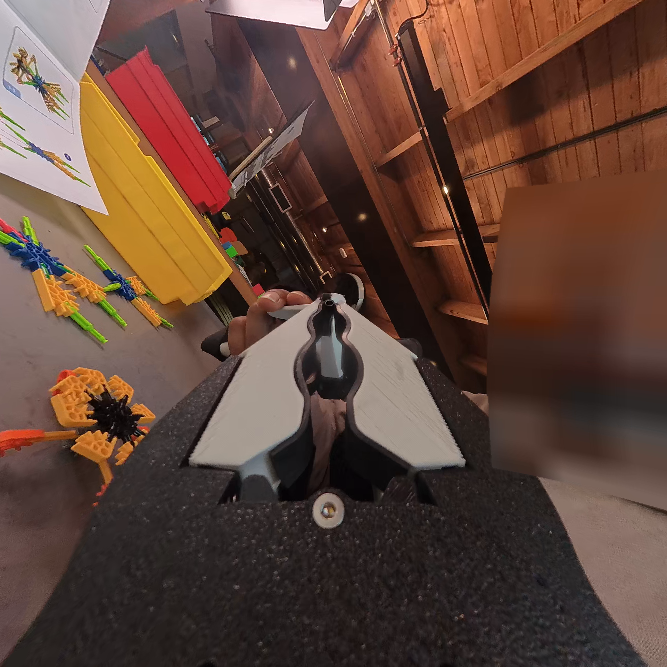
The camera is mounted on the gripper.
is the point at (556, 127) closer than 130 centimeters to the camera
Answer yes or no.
No.
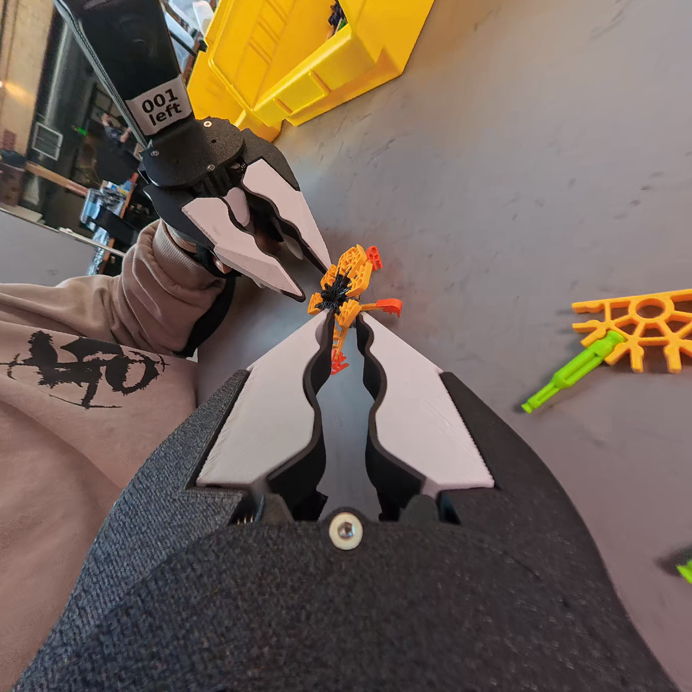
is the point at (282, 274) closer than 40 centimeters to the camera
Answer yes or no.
Yes.
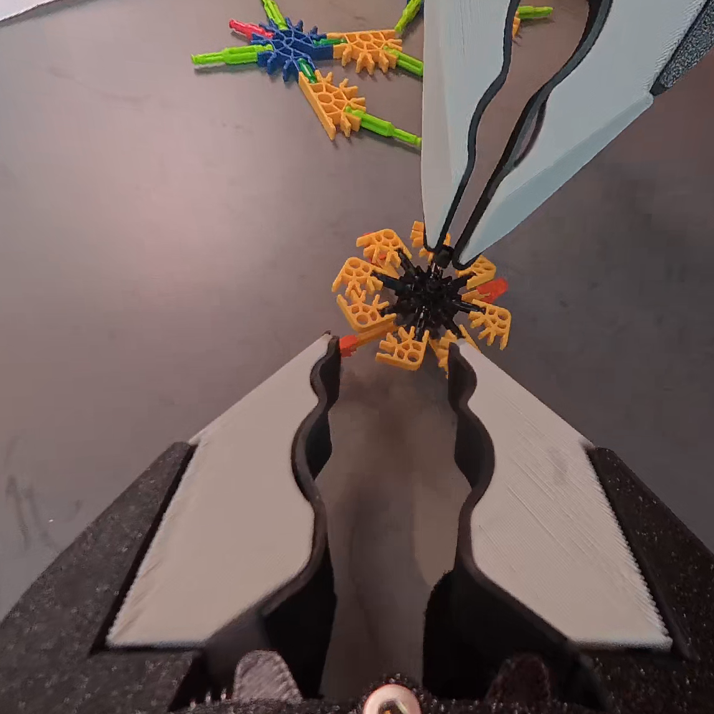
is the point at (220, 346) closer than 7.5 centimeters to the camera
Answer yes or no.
No.
